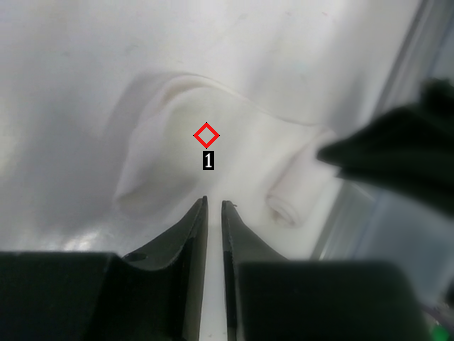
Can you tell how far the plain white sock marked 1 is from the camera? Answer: Seen from the camera, the plain white sock marked 1 lies at a depth of 18.3 centimetres.
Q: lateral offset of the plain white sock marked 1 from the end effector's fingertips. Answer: Seen from the wrist camera, the plain white sock marked 1 is offset from the fingertips by 0.8 centimetres to the left.
